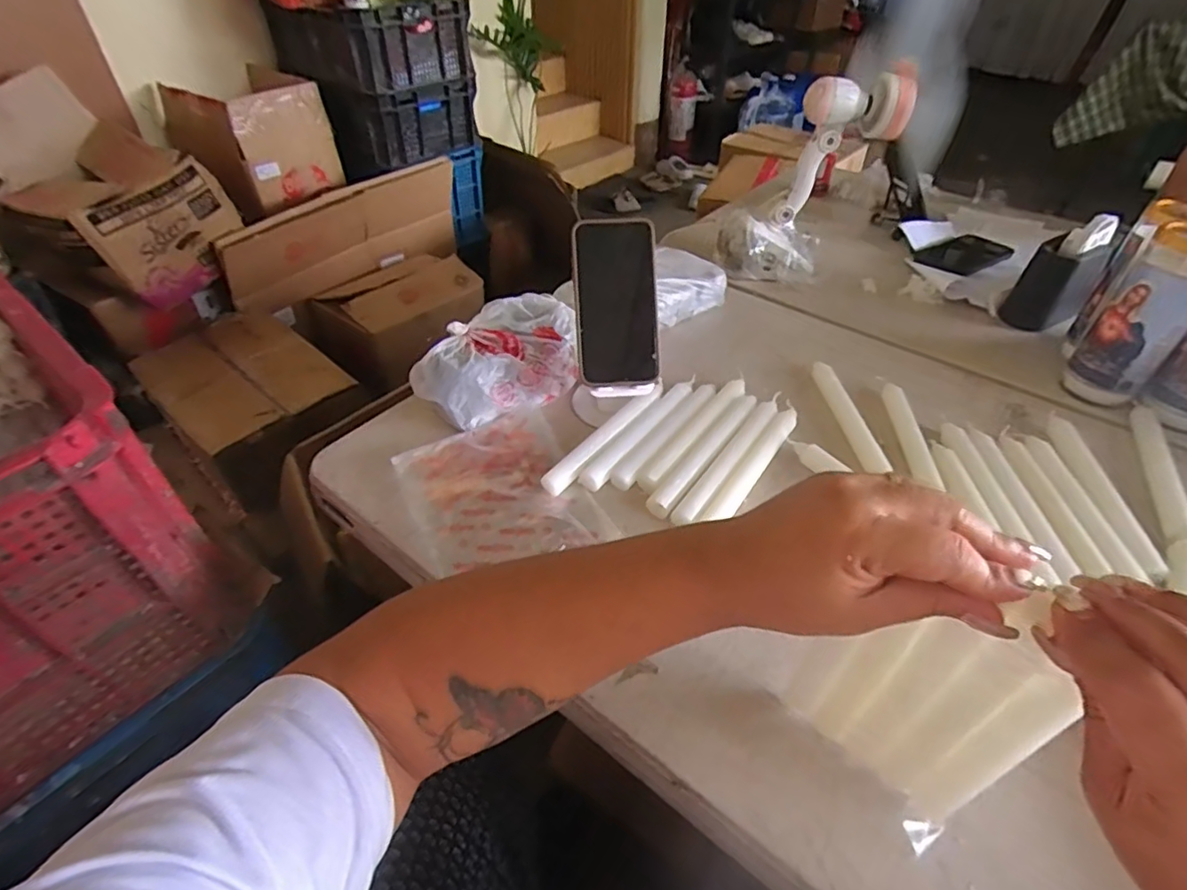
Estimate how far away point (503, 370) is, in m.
0.592
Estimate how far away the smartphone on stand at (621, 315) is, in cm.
58.0
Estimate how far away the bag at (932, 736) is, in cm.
31.7
